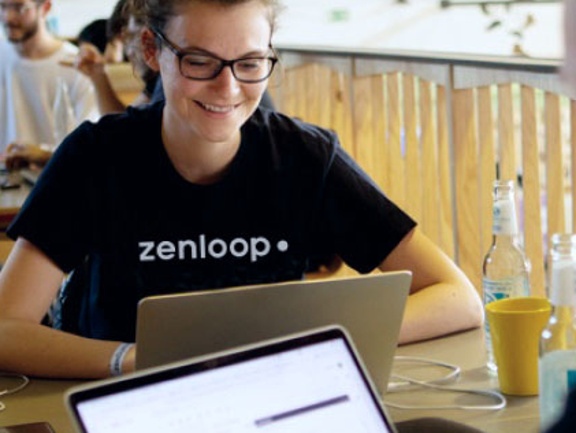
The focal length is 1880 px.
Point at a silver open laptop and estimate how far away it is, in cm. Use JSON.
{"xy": [277, 318], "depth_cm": 192.8}
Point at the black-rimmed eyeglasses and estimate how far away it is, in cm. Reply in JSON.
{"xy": [216, 65], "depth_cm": 239.0}
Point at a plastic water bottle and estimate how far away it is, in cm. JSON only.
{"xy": [565, 332], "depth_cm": 192.8}
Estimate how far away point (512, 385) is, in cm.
206.8
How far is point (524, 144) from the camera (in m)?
3.259
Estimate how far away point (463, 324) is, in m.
2.332
